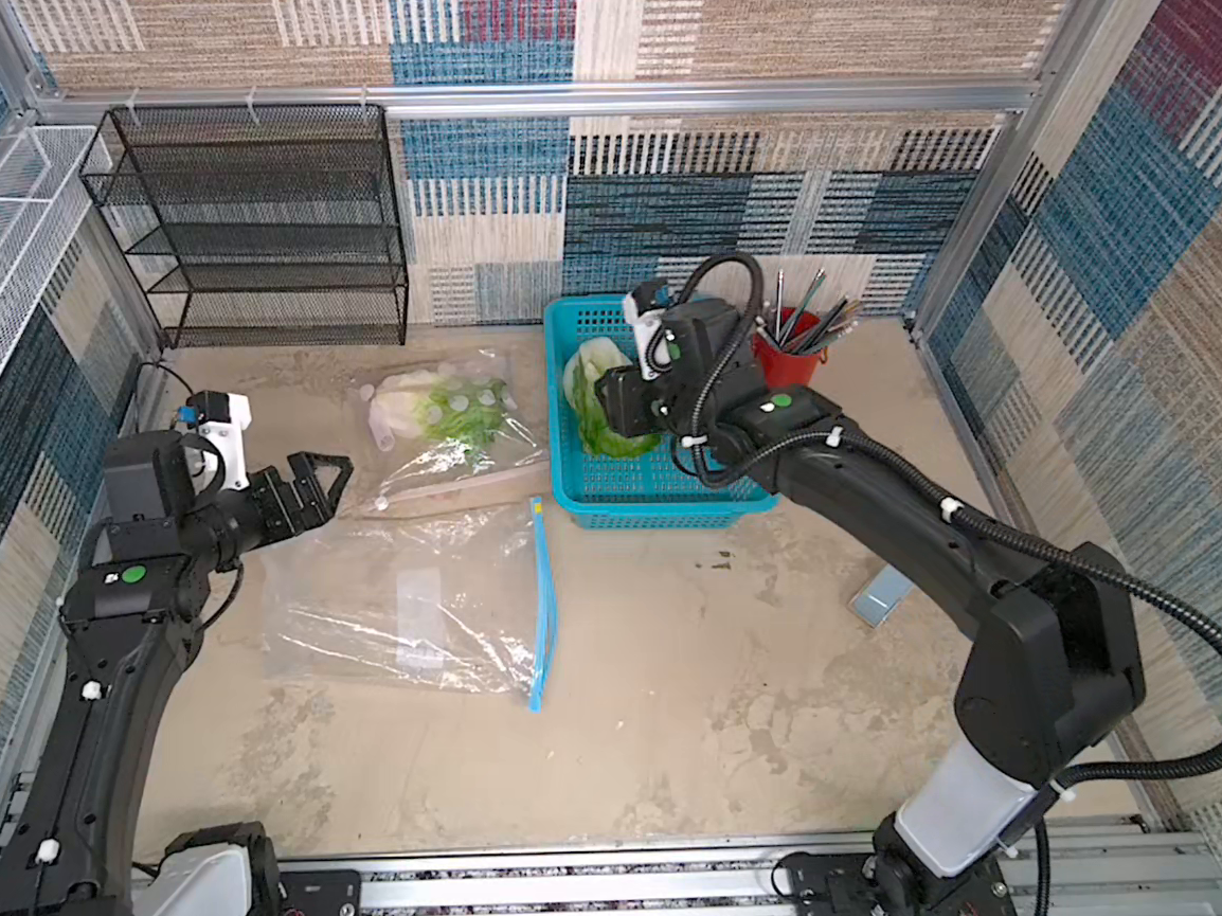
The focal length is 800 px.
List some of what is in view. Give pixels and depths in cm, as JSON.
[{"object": "black wire shelf rack", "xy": [227, 218], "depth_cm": 111.4}]
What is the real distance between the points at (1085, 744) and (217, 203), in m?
1.07
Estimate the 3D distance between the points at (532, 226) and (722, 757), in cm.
71.3
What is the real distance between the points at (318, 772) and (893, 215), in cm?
102.4
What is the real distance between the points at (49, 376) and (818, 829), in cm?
101.4
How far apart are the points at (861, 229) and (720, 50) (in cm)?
36.9
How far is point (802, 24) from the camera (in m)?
0.91
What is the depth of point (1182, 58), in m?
0.78
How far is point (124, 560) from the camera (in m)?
0.60
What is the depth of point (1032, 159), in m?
1.01
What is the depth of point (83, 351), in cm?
108.4
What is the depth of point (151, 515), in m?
0.59
